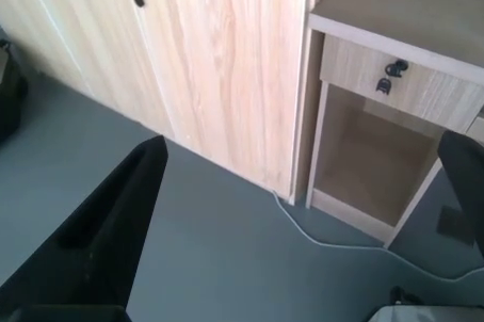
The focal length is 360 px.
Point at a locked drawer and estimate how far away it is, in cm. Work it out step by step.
Position in the image: (421, 91)
Edge pixels: (323, 58), (477, 111)
Span in pixels = √((477 - 323)² + (111 - 58)²) = 163 px
Physical span ≈ 28.6 cm
Distance from the camera = focal length × physical span / span in pixels = 360 × 28.6 / 163 = 63.2 cm
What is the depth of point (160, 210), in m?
1.133
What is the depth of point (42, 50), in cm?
123.2
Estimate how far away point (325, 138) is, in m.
0.912
